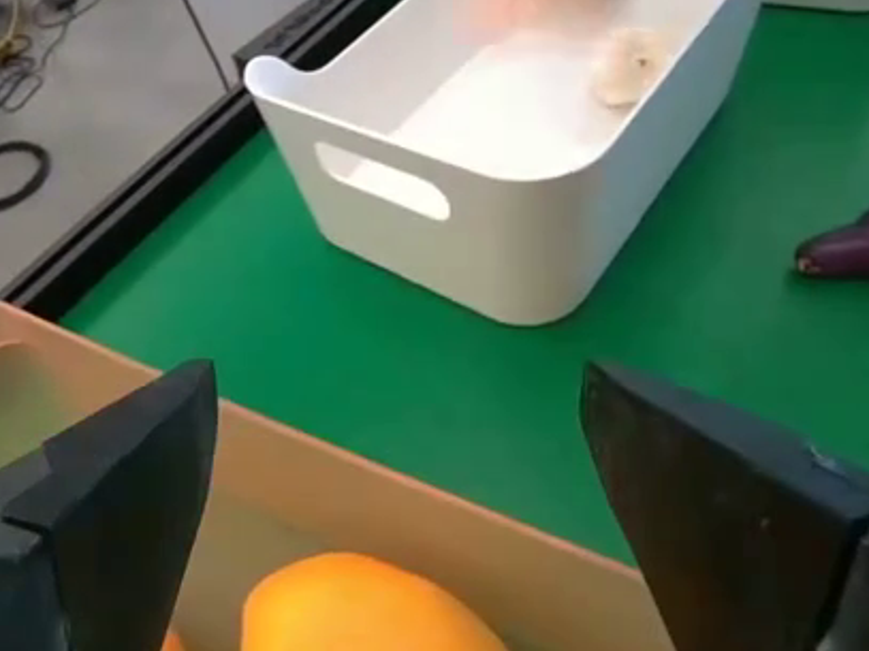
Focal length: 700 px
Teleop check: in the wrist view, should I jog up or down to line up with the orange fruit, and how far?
down by 2.8 in
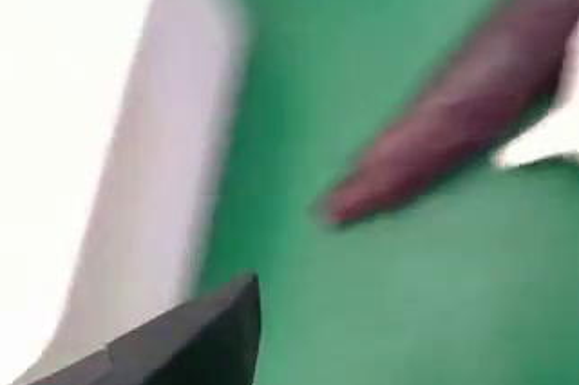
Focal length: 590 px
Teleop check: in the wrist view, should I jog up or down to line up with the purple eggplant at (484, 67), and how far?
up by 1.2 in
